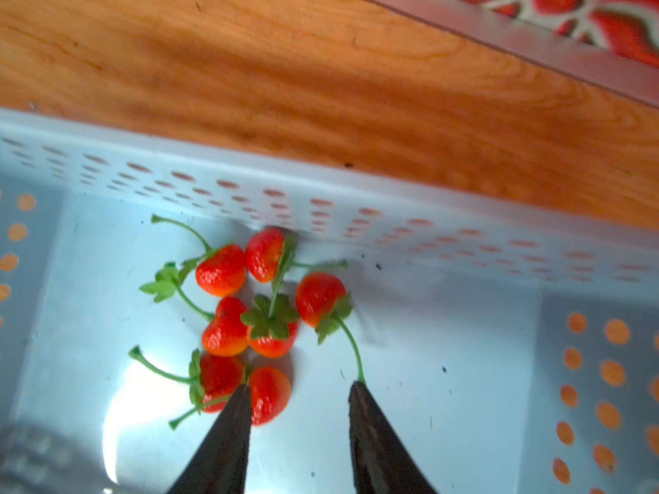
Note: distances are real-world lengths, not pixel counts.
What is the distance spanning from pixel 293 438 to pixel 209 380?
0.054 m

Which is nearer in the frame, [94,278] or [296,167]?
[296,167]

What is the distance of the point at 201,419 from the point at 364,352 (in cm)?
9.5

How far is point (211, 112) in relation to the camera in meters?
0.158

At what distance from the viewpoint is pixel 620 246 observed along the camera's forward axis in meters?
0.074

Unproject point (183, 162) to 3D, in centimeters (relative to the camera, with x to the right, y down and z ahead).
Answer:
(-4.1, -2.2, 7.3)

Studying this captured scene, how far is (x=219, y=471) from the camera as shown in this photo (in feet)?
0.198

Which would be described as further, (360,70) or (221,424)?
(360,70)

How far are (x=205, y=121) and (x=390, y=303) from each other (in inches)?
5.66

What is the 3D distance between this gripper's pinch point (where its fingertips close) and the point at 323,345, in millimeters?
54

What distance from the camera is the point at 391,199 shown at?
73 millimetres

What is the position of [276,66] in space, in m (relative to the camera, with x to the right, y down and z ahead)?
(-0.032, -0.101, 0.161)

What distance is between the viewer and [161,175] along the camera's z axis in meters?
0.088

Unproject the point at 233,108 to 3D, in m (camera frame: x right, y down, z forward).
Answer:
(-0.057, -0.077, 0.158)

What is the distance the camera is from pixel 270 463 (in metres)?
0.145

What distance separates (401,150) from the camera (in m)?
0.157

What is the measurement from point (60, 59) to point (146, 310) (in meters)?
0.162

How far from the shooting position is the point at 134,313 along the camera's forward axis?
147 mm

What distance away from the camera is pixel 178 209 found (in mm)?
150

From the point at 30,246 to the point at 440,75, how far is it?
0.243 meters

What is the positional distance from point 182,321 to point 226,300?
0.103ft

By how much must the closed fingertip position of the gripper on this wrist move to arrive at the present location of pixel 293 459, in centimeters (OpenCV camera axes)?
(-1.1, 5.4, 5.0)

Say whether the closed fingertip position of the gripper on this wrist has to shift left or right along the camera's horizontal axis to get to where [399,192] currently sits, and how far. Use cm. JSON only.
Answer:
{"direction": "right", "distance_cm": 2.7}

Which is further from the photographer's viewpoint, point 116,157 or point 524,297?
point 524,297

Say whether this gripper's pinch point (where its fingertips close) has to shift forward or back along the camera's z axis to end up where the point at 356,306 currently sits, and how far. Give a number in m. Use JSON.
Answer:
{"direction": "forward", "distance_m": 0.056}
